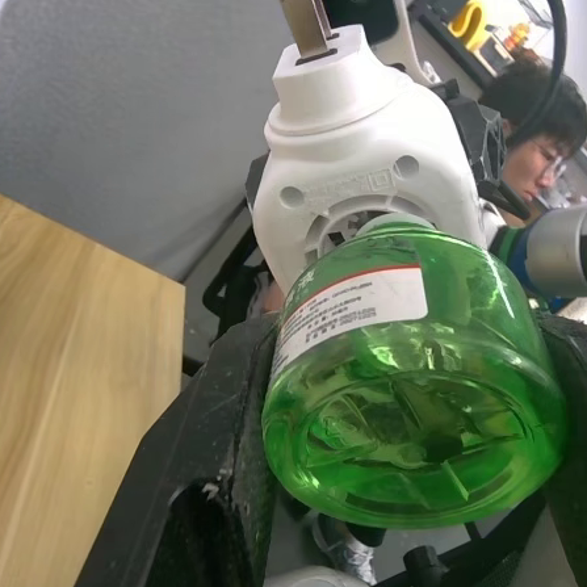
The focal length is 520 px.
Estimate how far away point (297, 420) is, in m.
0.070
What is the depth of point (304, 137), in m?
0.109
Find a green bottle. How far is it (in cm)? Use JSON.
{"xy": [422, 332], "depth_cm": 6.5}
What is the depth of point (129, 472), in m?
0.060
